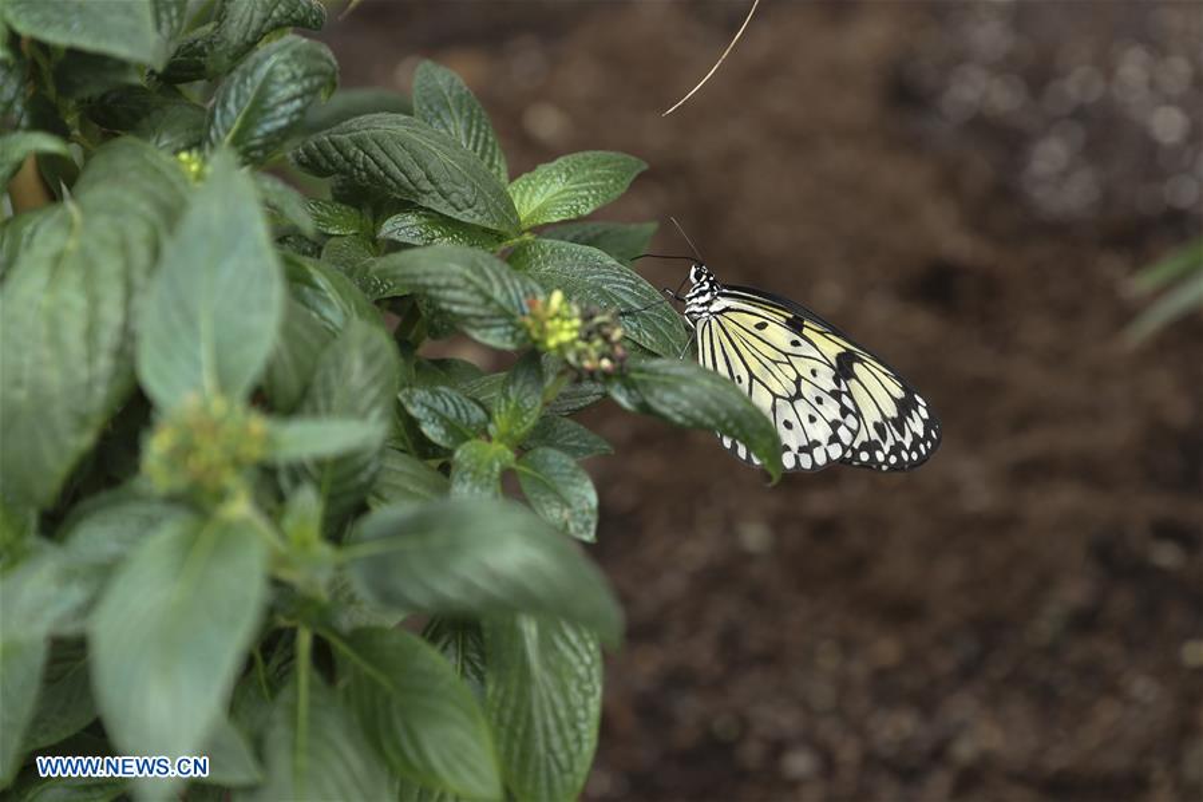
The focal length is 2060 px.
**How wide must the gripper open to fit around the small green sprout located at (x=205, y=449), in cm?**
2.8cm

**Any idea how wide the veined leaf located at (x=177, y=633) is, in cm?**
3.0cm

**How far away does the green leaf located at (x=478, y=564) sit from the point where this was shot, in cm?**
43.4cm

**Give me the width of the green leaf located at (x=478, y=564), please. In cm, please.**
2.5cm

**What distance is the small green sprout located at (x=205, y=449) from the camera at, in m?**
0.434m

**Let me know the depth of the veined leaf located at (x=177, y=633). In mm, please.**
413mm

